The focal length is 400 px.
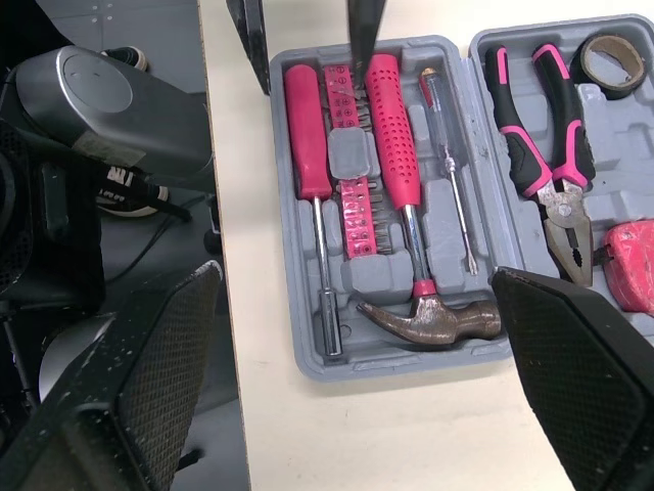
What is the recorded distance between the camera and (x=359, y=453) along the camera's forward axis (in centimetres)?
21.0

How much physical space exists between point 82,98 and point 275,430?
0.28m

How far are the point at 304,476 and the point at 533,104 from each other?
0.843ft

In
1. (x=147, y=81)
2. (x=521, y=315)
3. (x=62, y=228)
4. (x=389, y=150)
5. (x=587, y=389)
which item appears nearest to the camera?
(x=587, y=389)

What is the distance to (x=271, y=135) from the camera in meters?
0.26

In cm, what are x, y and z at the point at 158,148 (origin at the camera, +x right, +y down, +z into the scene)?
(-15.6, -9.2, 36.7)

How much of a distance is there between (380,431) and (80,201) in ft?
0.83

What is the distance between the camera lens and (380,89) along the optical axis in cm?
24.2

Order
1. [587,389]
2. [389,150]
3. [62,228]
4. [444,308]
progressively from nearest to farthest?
[587,389] → [444,308] → [389,150] → [62,228]

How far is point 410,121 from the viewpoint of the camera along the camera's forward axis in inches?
9.64

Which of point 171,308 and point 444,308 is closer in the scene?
point 171,308

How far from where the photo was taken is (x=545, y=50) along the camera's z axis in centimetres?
24.6

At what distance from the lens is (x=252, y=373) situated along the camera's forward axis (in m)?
0.22

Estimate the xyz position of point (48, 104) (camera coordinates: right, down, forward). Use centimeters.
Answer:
(-21.5, -11.1, 30.4)

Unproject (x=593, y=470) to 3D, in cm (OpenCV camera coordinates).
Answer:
(4.4, 3.6, 6.5)

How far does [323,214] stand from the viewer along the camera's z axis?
0.23 m

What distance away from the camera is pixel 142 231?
3.053 ft

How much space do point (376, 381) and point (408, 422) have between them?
0.03 meters

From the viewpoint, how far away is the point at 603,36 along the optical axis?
25.1cm

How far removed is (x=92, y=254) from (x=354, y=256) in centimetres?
20.5

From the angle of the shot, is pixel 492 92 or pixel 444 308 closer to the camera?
pixel 444 308

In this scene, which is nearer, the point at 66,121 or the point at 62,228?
the point at 62,228

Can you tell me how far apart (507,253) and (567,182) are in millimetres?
59
